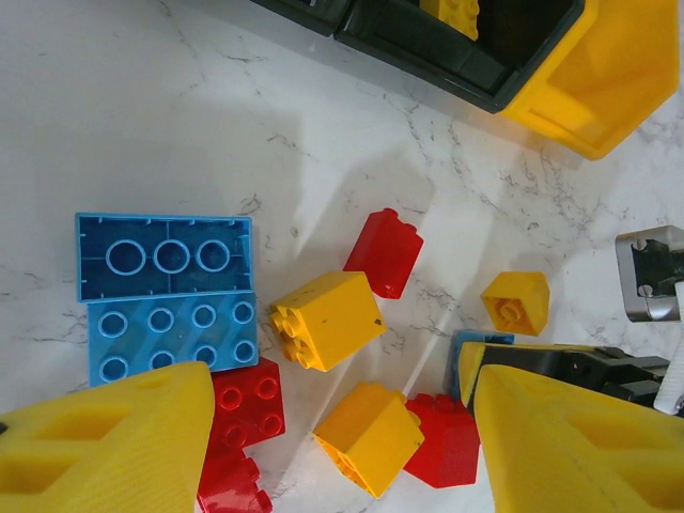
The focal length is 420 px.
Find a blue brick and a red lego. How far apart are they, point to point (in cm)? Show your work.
Blue brick: pixel (131, 257), depth: about 15.5 cm
Red lego: pixel (388, 246), depth: about 22.5 cm
Difference in the image plane: about 10.3 cm
Depth difference = 22.5 - 15.5 = 7.0 cm
Distance = sqrt(difference in the image plane^2 + depth difference^2) = sqrt(10.3^2 + 7.0^2) = 12.5 cm
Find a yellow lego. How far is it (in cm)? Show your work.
Pixel: (324, 321)
Opposite edges: (283, 345), (373, 296)
Size in pixels = sqrt((373 - 283)^2 + (345 - 296)^2) = 102 px
Physical size: about 4.9 cm
Distance from the camera = focal length * physical size / size in pixels = 420 * 4.9 / 102 = 20.2 cm
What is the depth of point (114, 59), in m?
0.171
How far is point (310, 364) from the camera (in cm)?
18.4
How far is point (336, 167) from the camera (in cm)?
22.7
